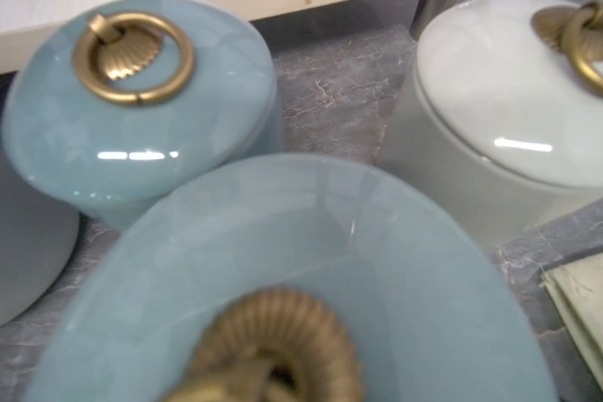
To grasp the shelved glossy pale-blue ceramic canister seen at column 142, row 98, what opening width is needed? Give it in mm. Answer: roughly 44 mm
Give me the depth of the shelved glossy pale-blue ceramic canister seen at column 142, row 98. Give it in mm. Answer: roughly 61 mm
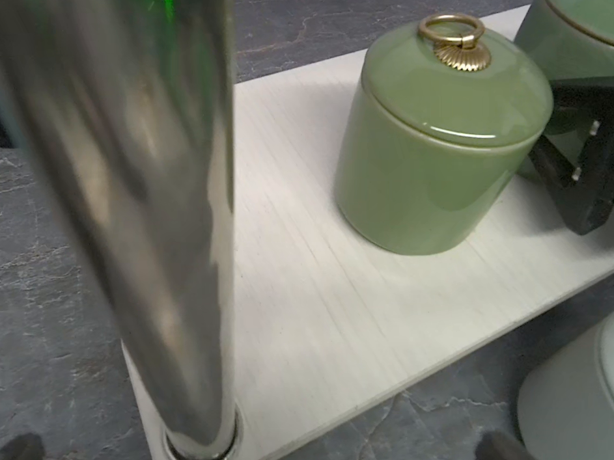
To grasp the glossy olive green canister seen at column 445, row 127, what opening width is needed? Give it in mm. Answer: roughly 69 mm
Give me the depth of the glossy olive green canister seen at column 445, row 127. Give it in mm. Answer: roughly 159 mm
